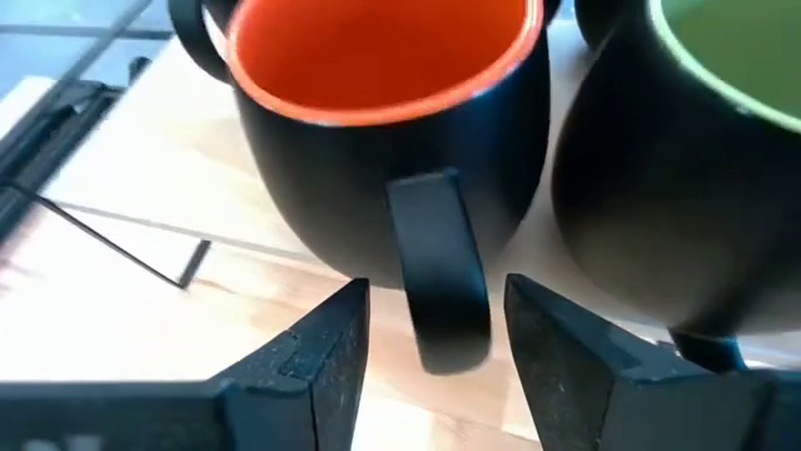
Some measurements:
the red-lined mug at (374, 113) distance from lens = 9.4 cm
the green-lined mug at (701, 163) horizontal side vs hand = right
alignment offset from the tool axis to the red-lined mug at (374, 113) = left by 1.7 cm; up by 4.7 cm
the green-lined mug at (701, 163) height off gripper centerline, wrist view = up by 3.7 cm
